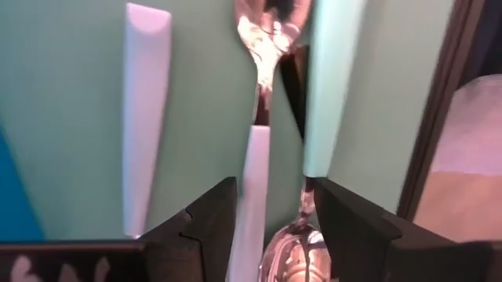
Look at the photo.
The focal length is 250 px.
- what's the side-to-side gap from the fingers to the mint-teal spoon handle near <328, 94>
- 0.019 m right
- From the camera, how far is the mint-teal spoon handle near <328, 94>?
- 0.099 m
